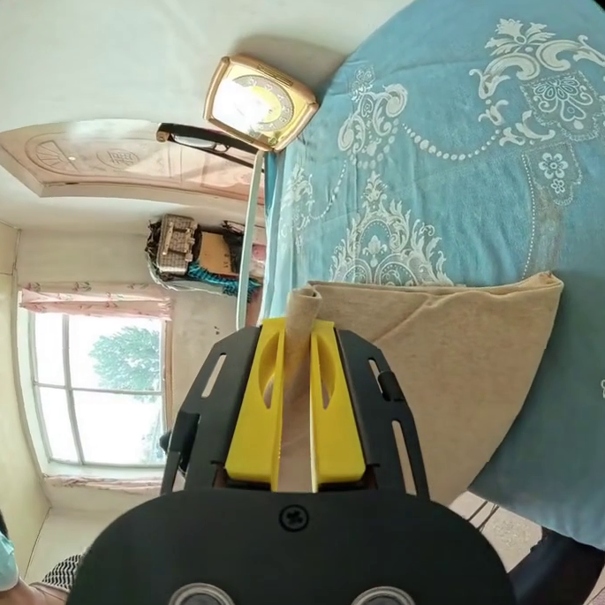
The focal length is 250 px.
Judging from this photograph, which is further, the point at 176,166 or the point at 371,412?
the point at 176,166

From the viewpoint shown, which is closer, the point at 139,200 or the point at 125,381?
the point at 139,200

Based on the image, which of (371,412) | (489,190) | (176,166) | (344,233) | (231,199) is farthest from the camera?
(231,199)

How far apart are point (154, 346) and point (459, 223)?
304.0cm

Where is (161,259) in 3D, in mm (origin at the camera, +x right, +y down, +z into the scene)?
(-1140, -375, 1816)

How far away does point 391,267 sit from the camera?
0.375 metres

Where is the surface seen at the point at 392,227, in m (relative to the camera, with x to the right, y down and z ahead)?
(0.145, -0.123, 0.380)

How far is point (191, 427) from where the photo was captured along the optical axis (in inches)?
2.56

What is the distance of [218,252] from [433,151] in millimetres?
2048

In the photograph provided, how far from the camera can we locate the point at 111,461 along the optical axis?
7.696 feet

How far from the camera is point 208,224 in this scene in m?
2.088

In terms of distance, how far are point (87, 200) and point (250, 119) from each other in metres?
1.632

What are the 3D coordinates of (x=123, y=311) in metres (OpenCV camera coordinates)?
(-1.903, 0.048, 2.227)

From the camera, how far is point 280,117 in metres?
0.718

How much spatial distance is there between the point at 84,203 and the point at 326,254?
84.24 inches

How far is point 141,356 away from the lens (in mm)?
2499

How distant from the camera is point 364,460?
0.192 feet

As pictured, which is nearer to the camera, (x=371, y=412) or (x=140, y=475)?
(x=371, y=412)

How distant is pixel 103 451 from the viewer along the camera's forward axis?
7.554ft

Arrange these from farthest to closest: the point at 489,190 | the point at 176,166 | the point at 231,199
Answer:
the point at 231,199 > the point at 176,166 > the point at 489,190

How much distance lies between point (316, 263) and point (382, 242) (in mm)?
210

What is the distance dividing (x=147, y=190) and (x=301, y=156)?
1.465 m

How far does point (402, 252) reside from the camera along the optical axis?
1.174 feet
